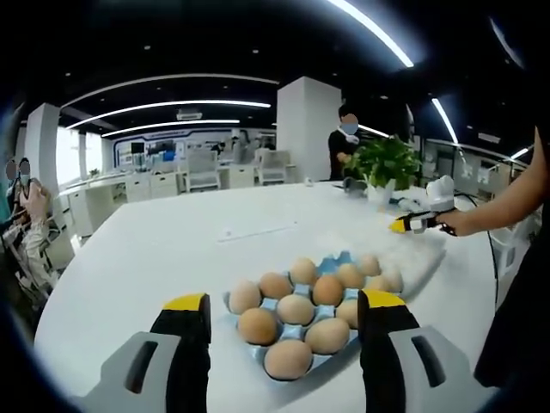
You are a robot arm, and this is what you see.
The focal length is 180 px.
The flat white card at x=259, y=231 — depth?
1.6 ft.
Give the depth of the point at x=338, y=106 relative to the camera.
10.9 ft.
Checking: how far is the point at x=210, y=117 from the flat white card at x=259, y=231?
20.7 ft.
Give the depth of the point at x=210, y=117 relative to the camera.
17.7 ft.
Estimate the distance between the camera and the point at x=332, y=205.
2.5 ft.
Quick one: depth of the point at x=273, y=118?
18.2 ft.
